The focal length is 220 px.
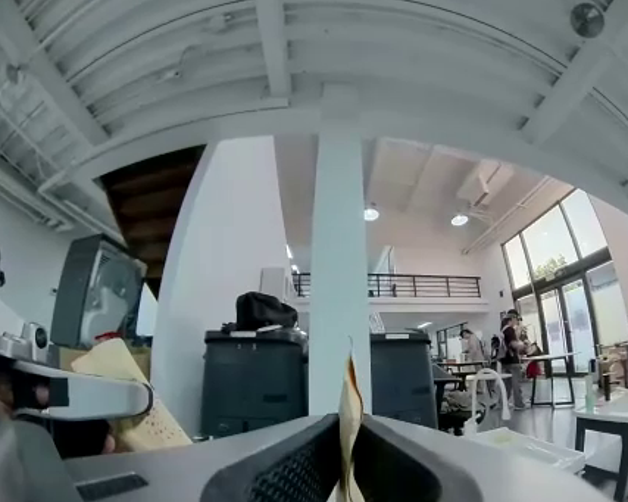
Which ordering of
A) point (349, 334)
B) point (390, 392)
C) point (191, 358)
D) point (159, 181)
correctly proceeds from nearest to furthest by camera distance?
1. point (349, 334)
2. point (390, 392)
3. point (191, 358)
4. point (159, 181)

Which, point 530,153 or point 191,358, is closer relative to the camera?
point 191,358

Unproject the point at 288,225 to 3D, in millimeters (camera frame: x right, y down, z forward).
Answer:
(-650, -653, 5920)

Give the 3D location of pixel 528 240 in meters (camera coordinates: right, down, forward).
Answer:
(5.680, -0.621, 4.449)

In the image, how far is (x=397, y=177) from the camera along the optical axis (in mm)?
5345

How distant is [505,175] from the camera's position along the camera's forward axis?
4323 mm

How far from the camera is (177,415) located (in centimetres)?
86.6

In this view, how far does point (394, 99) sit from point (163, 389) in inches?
83.52

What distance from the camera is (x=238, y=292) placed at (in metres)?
1.878

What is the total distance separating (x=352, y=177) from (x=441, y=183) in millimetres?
5278

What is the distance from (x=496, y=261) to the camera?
5434 mm

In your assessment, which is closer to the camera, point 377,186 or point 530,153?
point 530,153

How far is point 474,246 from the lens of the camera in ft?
19.729

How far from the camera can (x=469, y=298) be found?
5720 millimetres

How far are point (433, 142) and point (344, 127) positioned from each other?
0.707m

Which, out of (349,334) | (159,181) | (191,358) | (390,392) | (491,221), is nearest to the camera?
(349,334)

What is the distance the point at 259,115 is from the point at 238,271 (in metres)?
1.192

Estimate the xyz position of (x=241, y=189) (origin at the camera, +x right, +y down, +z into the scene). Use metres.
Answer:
(-0.649, -0.566, 2.040)

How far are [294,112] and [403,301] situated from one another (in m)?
5.956

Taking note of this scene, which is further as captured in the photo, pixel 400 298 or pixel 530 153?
pixel 400 298

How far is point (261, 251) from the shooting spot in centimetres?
256.1

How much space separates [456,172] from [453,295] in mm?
3610

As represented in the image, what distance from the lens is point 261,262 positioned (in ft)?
8.280
